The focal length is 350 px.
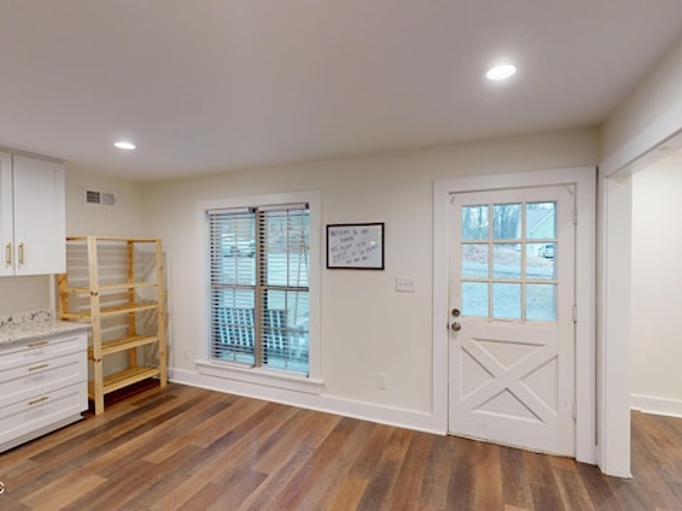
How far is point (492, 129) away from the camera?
2.41 metres

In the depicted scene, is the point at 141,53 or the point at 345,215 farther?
the point at 345,215

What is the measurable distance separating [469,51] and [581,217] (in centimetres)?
155

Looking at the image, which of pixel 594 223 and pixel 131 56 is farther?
pixel 594 223

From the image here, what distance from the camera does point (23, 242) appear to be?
2.97m

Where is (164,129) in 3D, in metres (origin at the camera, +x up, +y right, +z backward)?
(0.86, -1.20, -2.45)

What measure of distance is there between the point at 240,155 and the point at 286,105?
118 cm

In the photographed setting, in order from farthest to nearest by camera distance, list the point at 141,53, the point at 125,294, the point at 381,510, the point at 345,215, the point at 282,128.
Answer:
the point at 125,294
the point at 345,215
the point at 282,128
the point at 381,510
the point at 141,53

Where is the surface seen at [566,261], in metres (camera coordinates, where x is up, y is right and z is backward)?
(-0.04, 1.59, -2.41)

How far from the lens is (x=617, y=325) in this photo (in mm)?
2156

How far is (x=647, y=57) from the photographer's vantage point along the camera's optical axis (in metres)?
1.48

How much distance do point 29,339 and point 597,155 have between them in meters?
4.34

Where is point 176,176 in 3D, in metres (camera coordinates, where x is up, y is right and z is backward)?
(0.87, -1.80, -3.95)

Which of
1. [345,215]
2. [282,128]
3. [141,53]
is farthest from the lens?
[345,215]

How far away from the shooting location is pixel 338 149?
9.63 feet

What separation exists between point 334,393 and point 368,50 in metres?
2.77

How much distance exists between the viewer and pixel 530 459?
2415mm

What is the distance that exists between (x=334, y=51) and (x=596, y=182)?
6.49 ft

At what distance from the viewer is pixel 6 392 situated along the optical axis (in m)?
2.64

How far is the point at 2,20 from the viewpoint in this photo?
1.31 metres

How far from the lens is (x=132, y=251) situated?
4131 mm

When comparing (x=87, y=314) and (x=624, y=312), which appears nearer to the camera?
(x=624, y=312)

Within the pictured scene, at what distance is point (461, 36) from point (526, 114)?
1.02m
